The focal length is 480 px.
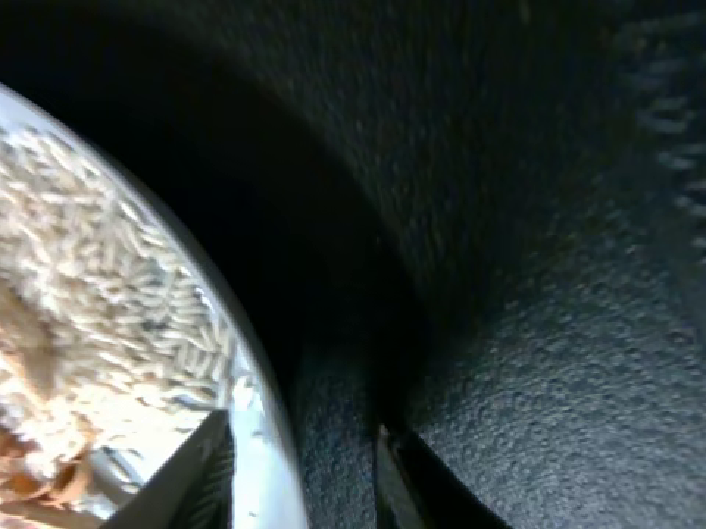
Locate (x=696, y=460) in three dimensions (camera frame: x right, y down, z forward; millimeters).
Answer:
(61, 35, 90)

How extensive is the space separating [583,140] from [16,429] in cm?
12.7

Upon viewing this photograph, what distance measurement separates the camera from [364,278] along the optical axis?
9.2 cm

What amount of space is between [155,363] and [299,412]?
32 mm

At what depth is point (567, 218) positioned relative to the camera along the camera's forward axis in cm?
8.4

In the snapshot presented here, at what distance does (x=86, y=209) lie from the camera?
3.54 inches

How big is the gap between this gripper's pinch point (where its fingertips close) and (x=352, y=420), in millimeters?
11

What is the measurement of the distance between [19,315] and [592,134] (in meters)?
0.113

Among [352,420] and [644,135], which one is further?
[352,420]

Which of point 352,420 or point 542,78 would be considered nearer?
point 542,78

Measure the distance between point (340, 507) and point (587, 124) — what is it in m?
0.090

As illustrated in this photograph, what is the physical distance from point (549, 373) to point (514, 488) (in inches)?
1.01

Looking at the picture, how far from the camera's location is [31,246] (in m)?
0.092

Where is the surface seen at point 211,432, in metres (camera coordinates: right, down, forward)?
(-0.024, 0.029, 0.079)

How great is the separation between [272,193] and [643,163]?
0.063m

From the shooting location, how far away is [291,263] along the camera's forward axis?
0.094m

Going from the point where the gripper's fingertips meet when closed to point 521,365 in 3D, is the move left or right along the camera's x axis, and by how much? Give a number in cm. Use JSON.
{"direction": "right", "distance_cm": 4.1}

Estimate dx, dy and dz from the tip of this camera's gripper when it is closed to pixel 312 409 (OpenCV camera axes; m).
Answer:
(0.001, -0.003, 0.006)

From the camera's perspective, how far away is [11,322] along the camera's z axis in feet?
0.302

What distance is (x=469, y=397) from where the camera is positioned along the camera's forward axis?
0.095 m

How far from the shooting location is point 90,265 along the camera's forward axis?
3.61 inches

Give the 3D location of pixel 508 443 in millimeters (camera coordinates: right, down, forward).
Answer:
(30, 35, 95)

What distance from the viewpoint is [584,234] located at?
0.276 feet
